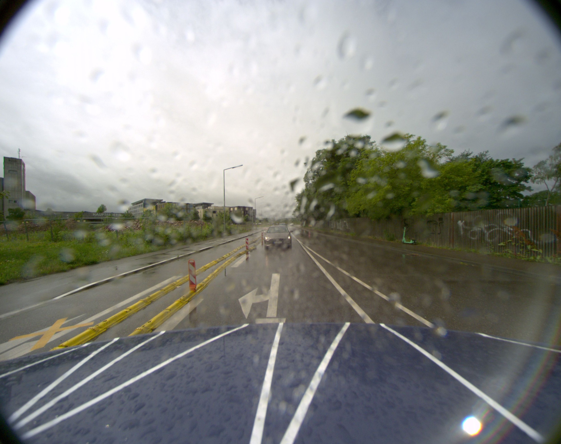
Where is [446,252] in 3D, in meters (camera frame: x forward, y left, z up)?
(10.70, -8.94, -1.52)

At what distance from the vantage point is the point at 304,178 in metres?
36.9

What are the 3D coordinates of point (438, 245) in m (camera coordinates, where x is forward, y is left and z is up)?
(11.78, -9.40, -1.27)

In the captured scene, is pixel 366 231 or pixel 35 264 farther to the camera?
pixel 366 231

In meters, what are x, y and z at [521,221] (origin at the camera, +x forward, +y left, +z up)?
(7.90, -9.64, 0.12)

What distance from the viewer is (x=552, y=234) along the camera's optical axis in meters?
7.02

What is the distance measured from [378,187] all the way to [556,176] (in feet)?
210

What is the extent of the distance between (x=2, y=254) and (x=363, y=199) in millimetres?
22255

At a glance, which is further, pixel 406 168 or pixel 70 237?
pixel 70 237

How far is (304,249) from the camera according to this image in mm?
12263

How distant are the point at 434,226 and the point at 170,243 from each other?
17261mm

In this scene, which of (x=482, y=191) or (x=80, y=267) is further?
(x=482, y=191)

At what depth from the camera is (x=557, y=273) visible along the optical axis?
6.22 meters

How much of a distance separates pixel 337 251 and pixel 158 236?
11.3m

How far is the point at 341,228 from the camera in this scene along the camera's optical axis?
2704 centimetres

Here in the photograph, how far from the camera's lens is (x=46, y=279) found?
6.08m

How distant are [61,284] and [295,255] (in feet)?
27.2

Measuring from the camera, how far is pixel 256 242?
1788 cm

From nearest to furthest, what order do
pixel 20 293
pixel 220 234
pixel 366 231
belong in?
pixel 20 293, pixel 366 231, pixel 220 234

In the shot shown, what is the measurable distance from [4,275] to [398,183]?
20.7m

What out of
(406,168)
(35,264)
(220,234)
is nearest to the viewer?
(35,264)

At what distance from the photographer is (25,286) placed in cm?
553

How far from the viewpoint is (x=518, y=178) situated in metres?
42.9
